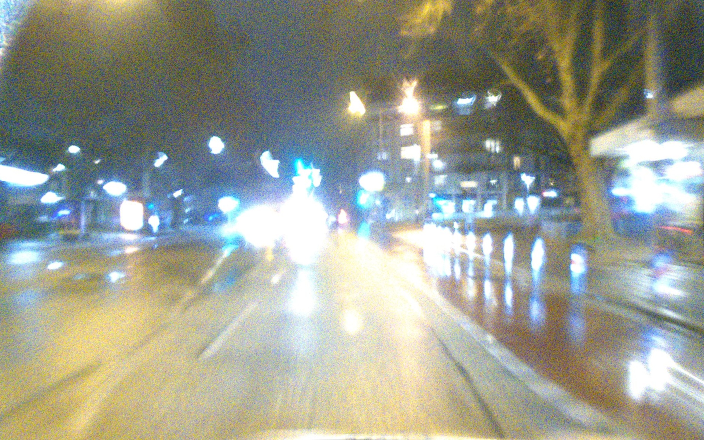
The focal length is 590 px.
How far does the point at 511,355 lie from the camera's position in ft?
19.7

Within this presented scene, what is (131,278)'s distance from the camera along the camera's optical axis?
12.4 metres

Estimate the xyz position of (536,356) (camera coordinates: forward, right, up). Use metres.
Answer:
(5.95, 1.79, -1.34)

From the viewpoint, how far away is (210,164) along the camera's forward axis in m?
65.6

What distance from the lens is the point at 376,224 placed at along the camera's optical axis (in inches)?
2281

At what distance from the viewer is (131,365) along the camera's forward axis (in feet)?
18.5

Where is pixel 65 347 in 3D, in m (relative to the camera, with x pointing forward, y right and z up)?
(6.23, -3.08, -1.32)

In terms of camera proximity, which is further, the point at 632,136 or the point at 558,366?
the point at 632,136

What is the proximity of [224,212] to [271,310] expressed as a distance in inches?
2339

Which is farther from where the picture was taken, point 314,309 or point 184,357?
point 314,309

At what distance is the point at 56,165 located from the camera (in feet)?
122

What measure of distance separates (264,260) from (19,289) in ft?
19.6

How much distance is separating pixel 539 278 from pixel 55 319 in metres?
9.29

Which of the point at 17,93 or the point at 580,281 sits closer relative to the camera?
the point at 580,281

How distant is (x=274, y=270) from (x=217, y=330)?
6534 mm

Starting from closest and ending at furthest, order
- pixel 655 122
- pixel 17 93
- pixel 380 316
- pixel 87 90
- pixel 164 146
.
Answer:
pixel 380 316 < pixel 655 122 < pixel 17 93 < pixel 87 90 < pixel 164 146

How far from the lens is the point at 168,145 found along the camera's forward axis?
154 ft

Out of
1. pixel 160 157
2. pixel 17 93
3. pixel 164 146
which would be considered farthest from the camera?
pixel 160 157

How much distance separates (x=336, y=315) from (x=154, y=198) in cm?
4261

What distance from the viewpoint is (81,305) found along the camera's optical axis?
899 cm

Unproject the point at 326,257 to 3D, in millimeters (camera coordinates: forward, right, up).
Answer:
(16671, -892, -1098)

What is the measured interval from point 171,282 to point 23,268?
5707 mm

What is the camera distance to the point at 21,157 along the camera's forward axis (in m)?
30.1
